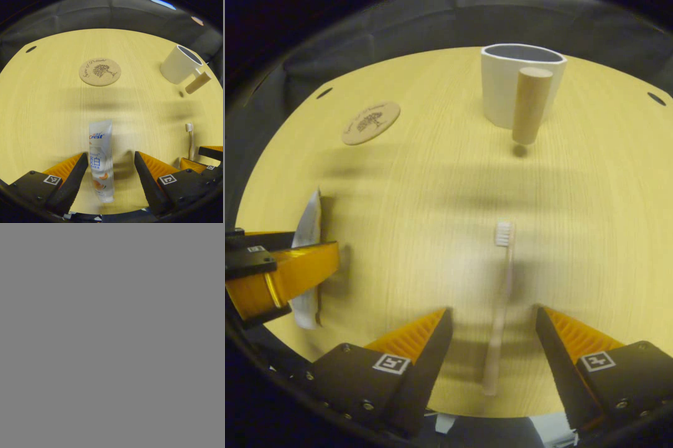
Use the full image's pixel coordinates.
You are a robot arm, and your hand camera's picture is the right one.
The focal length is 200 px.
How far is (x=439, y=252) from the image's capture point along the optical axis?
157 millimetres

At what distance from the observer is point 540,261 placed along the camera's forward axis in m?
0.139

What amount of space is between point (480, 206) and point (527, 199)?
0.131ft

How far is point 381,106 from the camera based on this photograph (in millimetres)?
237

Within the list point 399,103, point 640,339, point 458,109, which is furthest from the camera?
point 399,103

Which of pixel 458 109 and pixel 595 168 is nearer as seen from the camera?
pixel 595 168

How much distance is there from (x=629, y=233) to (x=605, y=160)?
0.301 feet

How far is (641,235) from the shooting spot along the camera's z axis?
0.122 metres

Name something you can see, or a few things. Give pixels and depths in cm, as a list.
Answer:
- toothbrush (496, 338): 12.7 cm

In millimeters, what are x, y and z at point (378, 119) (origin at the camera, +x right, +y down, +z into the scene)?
(-105, -157, 225)

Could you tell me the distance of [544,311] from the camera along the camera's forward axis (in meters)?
0.115

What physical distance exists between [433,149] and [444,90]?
135 mm

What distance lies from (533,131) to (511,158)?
0.046m

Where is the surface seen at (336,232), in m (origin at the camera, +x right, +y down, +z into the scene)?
(-0.118, 0.008, 0.183)

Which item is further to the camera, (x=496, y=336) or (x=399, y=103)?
(x=399, y=103)

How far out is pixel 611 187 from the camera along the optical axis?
14.2cm

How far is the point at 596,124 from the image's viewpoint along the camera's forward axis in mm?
166

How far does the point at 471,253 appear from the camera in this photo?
0.152m
